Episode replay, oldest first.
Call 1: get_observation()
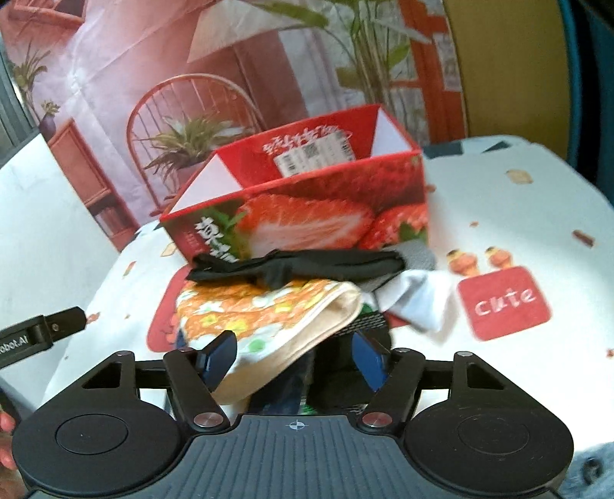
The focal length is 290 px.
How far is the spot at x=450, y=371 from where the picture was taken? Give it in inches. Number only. 2.9
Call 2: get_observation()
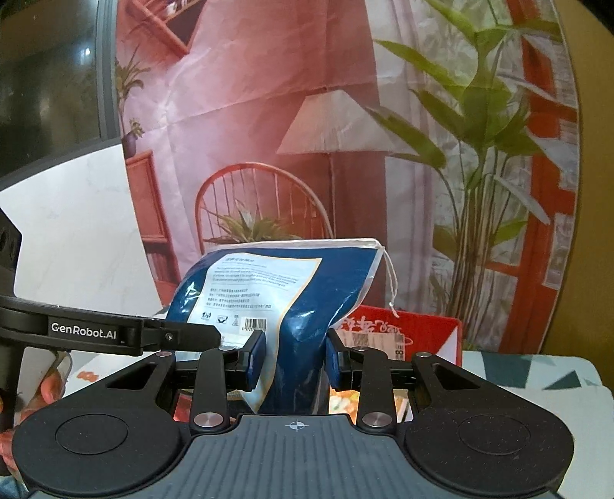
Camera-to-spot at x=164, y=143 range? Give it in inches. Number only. 28.3
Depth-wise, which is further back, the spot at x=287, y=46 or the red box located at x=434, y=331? spot at x=287, y=46
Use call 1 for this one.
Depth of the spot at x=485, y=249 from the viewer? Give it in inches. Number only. 11.4
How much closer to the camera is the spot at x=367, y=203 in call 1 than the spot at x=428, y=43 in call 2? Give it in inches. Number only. 2.4
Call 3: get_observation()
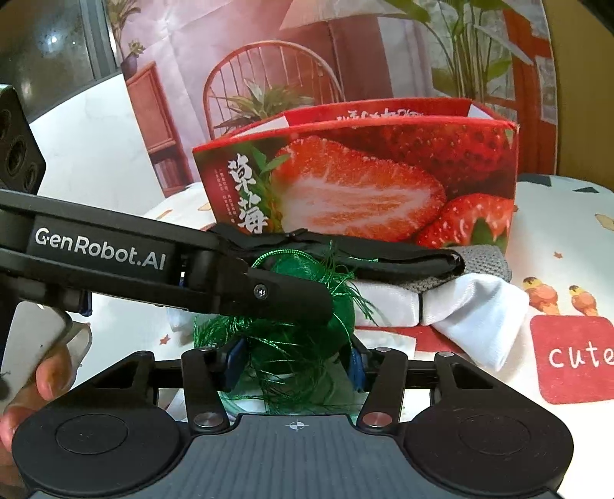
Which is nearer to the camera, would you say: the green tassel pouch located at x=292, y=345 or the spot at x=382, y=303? green tassel pouch located at x=292, y=345
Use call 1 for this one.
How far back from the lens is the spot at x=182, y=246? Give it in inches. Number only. 13.8
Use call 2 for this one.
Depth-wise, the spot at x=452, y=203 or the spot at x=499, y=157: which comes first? spot at x=499, y=157
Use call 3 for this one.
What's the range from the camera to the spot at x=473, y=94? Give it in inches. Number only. 17.1
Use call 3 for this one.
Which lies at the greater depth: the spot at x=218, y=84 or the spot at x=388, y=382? spot at x=218, y=84
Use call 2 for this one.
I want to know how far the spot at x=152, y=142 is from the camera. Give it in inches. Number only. 29.0
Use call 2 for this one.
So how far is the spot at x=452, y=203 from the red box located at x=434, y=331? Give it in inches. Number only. 10.2
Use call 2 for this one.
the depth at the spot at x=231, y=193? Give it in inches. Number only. 26.9
